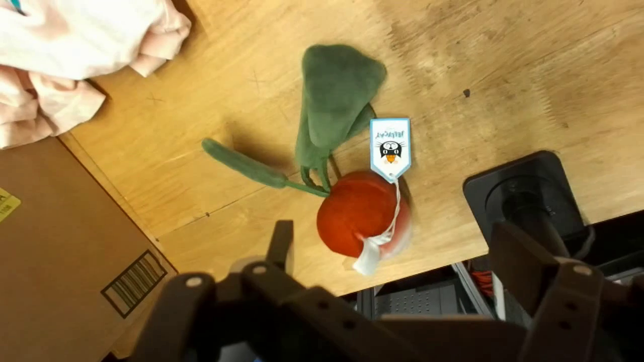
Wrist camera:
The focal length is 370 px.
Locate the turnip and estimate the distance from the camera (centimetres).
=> (357, 211), 29.4 cm
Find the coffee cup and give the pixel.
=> I can't find the coffee cup in this picture.
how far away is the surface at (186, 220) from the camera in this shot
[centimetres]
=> 42.5 cm.
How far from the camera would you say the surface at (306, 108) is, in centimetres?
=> 30.1 cm.
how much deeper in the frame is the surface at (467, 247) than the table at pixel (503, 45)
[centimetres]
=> 8.3 cm.
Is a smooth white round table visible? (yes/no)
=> No.
